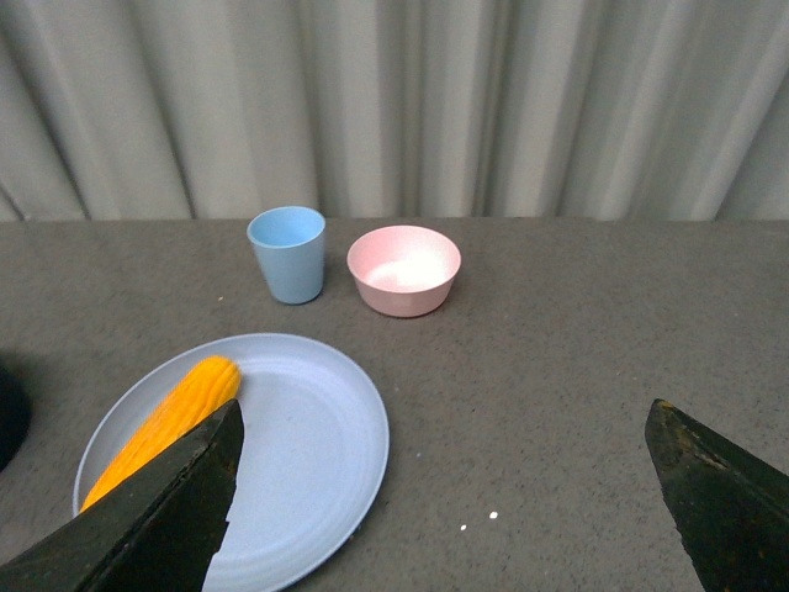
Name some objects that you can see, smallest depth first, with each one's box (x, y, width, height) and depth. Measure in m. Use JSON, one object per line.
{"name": "light blue plate", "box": [73, 334, 317, 258], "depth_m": 0.381}
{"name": "black round object", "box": [0, 365, 31, 105], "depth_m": 0.395}
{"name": "yellow corn cob", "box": [81, 355, 161, 157], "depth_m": 0.397}
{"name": "blue cup", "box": [247, 206, 78, 99], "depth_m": 0.534}
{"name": "gray curtain", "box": [0, 0, 789, 221], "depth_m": 0.553}
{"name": "pink bowl", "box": [348, 226, 113, 91], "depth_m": 0.565}

